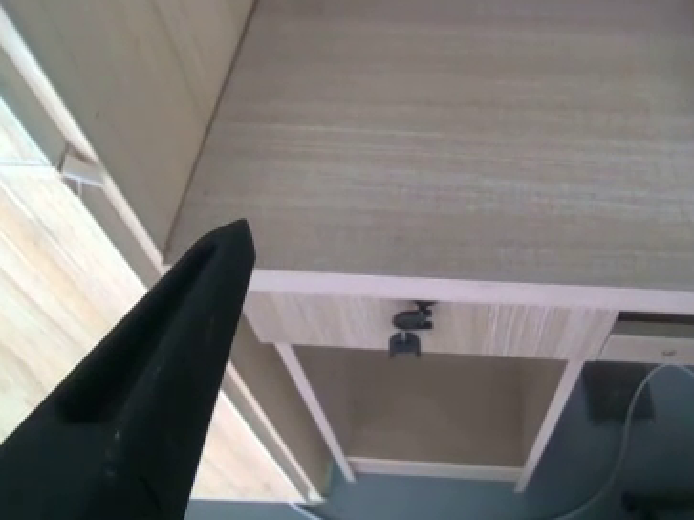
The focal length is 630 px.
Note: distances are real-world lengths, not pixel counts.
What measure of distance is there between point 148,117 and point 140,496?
0.348 metres

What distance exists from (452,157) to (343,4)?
0.655 ft

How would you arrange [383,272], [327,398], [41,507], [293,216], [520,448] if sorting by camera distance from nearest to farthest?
[41,507], [383,272], [293,216], [327,398], [520,448]

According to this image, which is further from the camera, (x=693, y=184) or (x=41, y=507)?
(x=693, y=184)

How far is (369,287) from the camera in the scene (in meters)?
0.411

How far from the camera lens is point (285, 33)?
0.543m

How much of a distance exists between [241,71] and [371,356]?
57.5 centimetres

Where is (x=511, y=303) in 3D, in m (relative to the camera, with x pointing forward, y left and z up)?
(0.402, -0.105, -0.029)

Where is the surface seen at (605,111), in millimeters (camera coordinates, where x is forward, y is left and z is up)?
(462, -193, 111)

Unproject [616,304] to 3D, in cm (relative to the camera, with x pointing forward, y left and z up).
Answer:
(38.9, -17.1, -2.9)

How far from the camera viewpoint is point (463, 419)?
0.931 metres

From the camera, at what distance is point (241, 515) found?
3.268ft

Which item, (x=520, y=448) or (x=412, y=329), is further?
(x=520, y=448)

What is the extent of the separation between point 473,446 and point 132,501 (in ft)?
2.908

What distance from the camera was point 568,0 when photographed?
0.540m

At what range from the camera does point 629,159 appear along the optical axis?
1.424ft

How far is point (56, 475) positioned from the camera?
0.078m

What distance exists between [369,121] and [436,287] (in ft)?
0.488

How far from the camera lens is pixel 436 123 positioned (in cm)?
47.1

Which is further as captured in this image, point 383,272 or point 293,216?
point 293,216

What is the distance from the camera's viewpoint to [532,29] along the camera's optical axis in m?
0.522

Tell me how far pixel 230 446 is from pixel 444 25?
0.480 metres

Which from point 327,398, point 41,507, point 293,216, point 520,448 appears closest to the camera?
point 41,507
